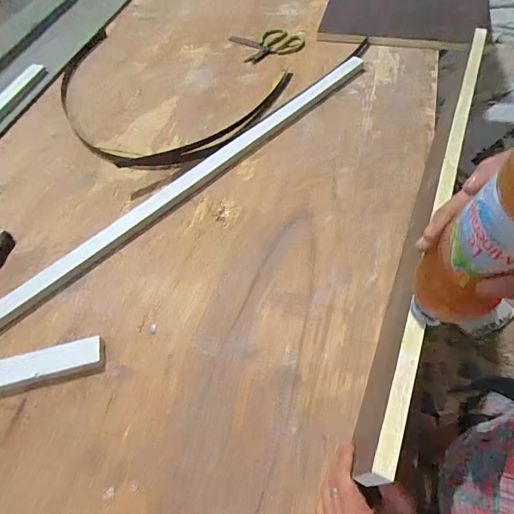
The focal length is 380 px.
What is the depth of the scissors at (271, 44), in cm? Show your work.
Opposite edges: (228, 38), (305, 44)
True size parallel to the image plane ≈ 20.0 cm
Size in the image = √((305 − 228)² + (44 − 38)²) = 77 px
Depth = focal length × true size / size in the image = 380 × 20.0 / 77 = 98.7 cm
